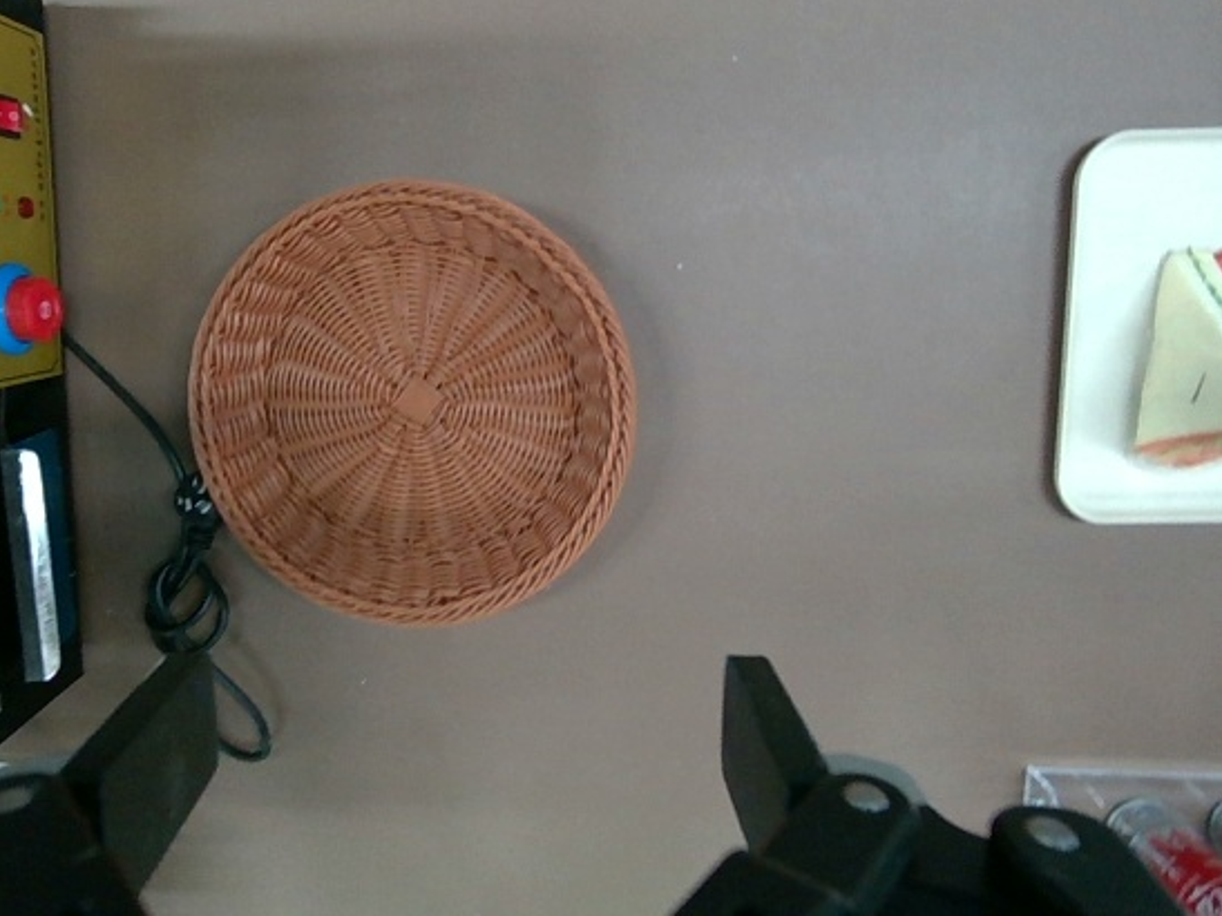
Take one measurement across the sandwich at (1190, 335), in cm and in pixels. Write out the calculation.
True span ≈ 14.7 cm
Edges: (1190, 249), (1190, 465)
Apparent span = 465 - 249 = 216 px
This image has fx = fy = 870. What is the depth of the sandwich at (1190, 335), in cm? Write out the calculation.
Distance = focal length × true span / apparent span = 870 × 14.7 / 216 = 59.2 cm
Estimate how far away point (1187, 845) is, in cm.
59.8
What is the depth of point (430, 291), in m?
0.591
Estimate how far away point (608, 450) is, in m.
0.560
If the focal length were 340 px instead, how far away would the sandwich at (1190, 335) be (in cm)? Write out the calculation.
Distance = focal length × true span / apparent span = 340 × 14.7 / 216 = 23.1 cm
